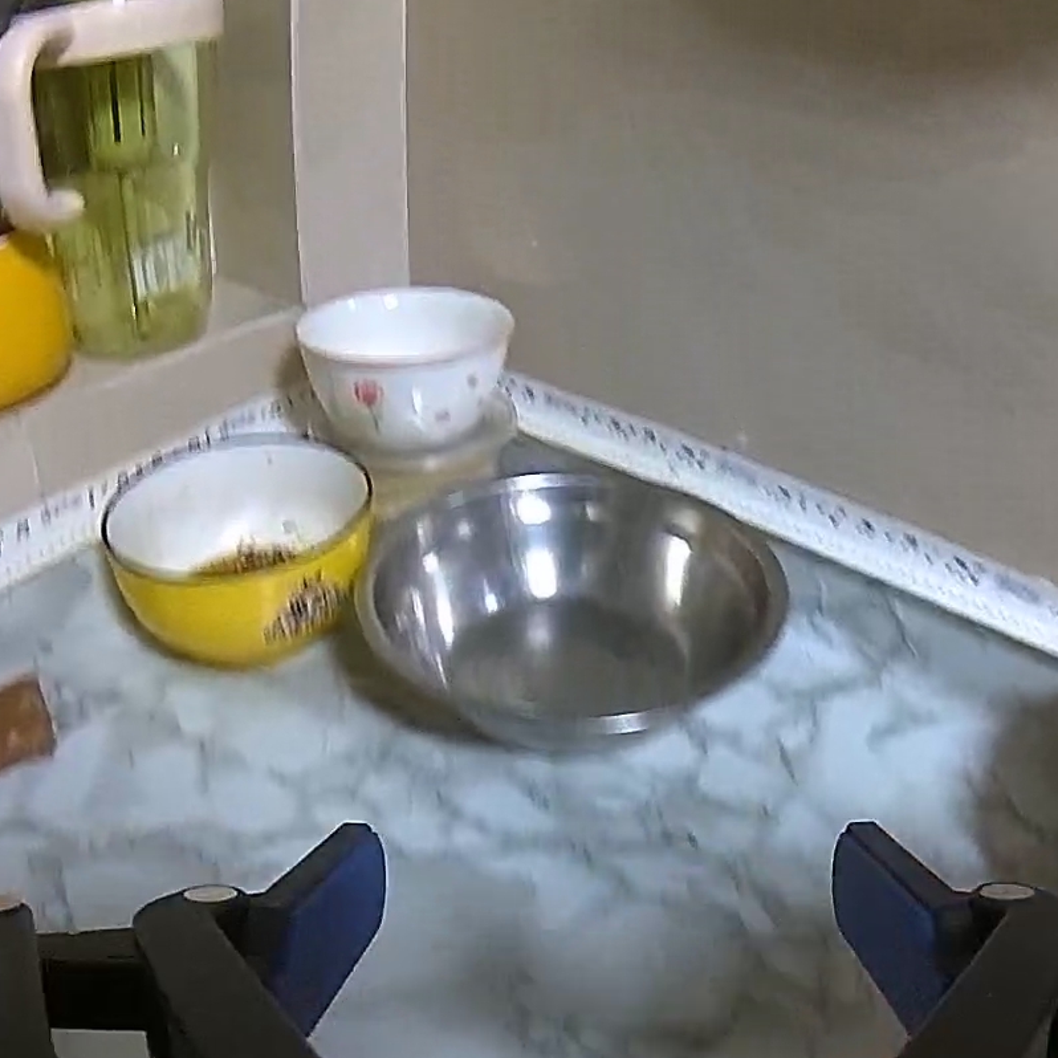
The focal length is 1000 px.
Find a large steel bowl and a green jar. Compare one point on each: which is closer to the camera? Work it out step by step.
Large steel bowl: at (574, 603), depth ≈ 49.1 cm
Green jar: at (130, 116), depth ≈ 39.6 cm
Compare the depths: 39.6 < 49.1
Closer to the camera: green jar
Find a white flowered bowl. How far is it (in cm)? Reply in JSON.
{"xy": [406, 362], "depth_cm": 44.3}
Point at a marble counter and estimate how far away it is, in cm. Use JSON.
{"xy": [489, 834], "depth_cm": 38.4}
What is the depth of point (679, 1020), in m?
0.321
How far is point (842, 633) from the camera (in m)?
0.483
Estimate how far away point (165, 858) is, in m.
0.359
